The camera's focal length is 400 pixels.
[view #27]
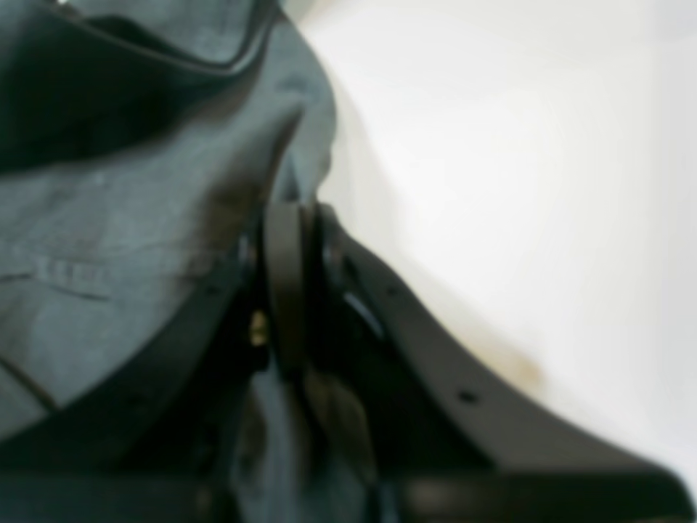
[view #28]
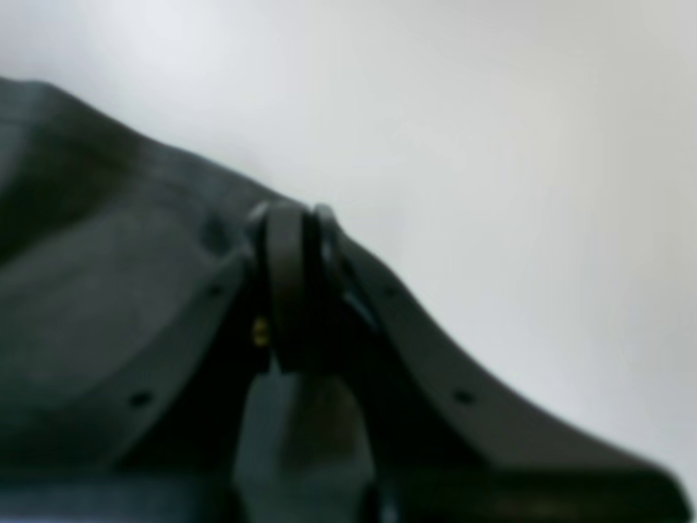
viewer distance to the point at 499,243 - 154 millimeters.
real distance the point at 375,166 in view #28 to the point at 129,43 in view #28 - 103 millimeters.
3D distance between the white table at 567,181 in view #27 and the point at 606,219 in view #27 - 14 millimeters.
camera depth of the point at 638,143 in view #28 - 155 millimeters.
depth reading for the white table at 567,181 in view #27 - 114 millimeters.
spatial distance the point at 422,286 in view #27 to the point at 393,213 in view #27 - 22 millimeters.
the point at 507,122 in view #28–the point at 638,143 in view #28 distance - 48 millimeters.
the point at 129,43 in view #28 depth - 141 millimeters.
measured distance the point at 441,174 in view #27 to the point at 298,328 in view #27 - 59 millimeters.
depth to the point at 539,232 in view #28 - 155 millimeters.
